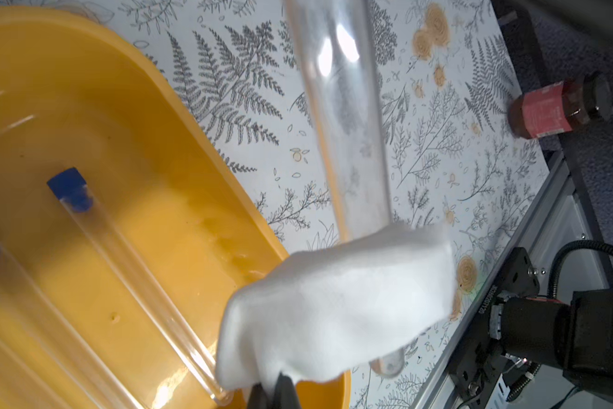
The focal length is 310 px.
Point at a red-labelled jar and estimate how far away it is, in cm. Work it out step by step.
Position in the image: (553, 110)
Endpoints: (552, 84), (568, 131)
Apparent size = sqrt((568 - 552)**2 + (131 - 84)**2) = 50 px
Real size ~ 5.6 cm
Depth = focal length * real size / apparent size = 310 * 5.6 / 50 = 34.7 cm
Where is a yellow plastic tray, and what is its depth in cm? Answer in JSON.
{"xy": [1, 96], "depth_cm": 14.2}
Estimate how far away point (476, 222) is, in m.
0.37
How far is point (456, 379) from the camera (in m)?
0.33
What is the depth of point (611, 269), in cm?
55.1
